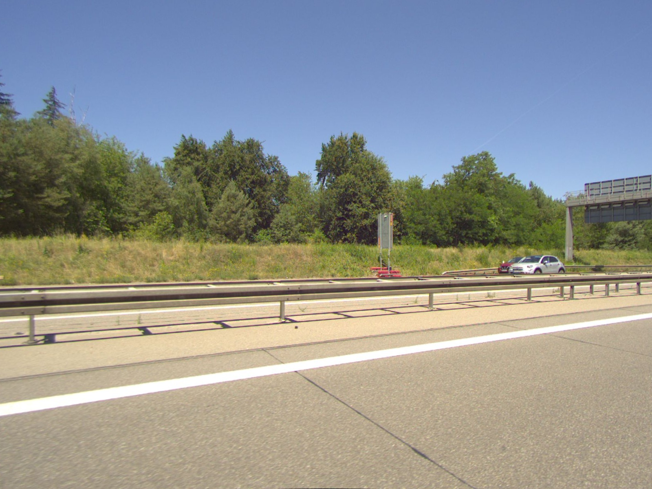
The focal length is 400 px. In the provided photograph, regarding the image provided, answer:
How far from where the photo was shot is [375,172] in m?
49.3

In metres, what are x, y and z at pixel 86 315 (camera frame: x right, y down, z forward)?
(-4.79, 1.37, 8.05)

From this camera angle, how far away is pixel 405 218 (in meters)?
50.4

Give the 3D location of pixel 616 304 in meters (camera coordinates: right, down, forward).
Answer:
(7.59, 1.49, 10.38)

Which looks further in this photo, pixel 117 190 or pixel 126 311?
pixel 117 190

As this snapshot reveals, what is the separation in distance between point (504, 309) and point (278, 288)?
527 centimetres

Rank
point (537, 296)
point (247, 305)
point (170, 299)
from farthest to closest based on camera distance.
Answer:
point (537, 296)
point (247, 305)
point (170, 299)

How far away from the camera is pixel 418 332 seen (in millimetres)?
6557

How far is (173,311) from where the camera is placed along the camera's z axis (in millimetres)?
8688

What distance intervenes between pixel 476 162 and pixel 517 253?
17.8 metres

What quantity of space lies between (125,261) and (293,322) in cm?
2088

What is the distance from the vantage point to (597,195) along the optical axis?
1772 inches

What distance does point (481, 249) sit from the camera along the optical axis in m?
41.4

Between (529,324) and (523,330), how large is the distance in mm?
616

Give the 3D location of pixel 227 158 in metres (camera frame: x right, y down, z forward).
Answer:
(-13.83, -11.70, 56.80)

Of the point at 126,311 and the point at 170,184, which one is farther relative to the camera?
the point at 170,184

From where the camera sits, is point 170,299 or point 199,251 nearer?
point 170,299

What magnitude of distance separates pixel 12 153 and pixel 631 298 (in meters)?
38.5

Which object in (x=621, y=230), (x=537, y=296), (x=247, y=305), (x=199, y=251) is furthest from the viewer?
(x=621, y=230)

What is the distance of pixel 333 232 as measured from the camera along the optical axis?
53.0 m

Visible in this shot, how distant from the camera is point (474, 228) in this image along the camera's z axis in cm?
5036

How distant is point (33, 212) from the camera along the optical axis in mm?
33564

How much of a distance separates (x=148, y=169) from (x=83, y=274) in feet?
83.2
